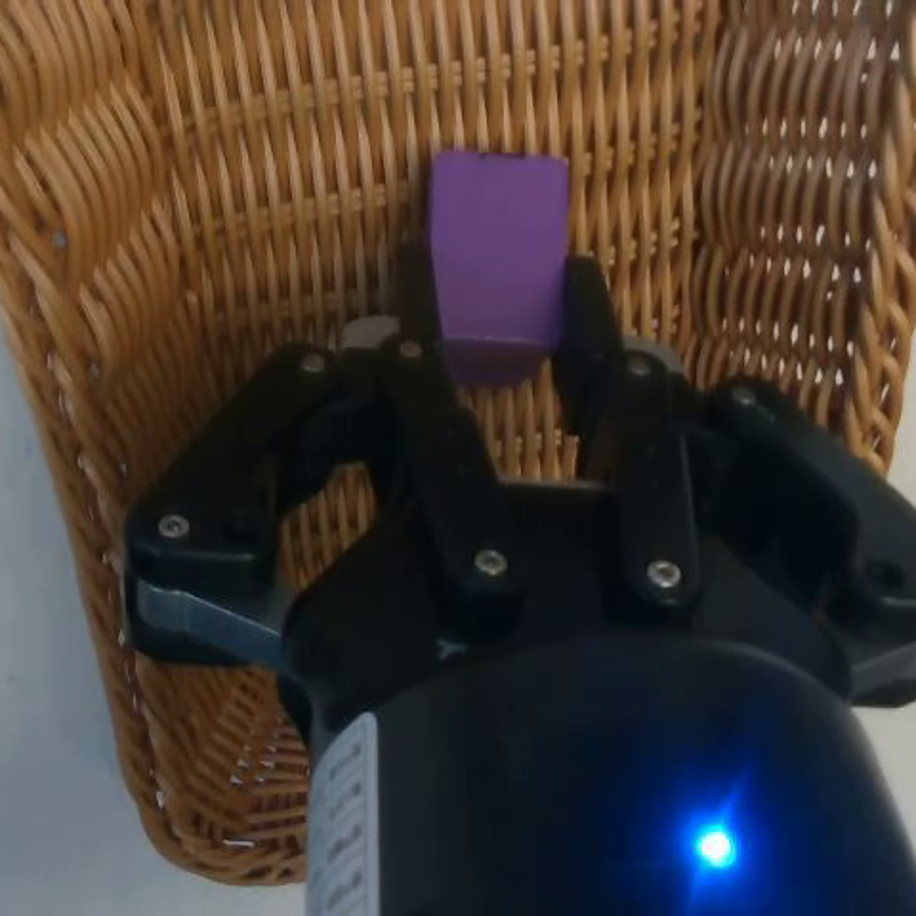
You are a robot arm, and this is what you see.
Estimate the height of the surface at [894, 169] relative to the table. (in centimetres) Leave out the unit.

6.2

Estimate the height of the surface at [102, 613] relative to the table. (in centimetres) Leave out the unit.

6.1

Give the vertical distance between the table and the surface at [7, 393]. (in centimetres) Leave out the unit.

0.0

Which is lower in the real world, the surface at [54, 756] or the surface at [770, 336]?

surface at [54, 756]

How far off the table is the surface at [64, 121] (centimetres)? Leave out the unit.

3.8

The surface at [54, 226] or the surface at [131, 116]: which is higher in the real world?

surface at [54, 226]

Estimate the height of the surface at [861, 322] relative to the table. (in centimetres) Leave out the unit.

5.9

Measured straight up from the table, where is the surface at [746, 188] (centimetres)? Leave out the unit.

2.1

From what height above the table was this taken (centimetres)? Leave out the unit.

27.4

